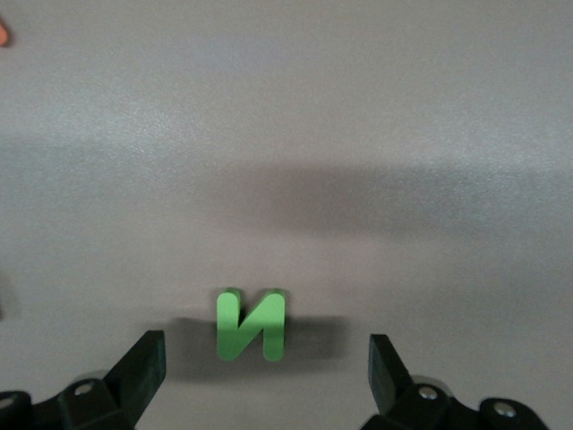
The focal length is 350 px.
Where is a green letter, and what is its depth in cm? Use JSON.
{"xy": [267, 315], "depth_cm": 15.5}
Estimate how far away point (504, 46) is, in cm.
14.9
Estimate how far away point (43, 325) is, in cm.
16.1
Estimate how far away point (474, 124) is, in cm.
15.3
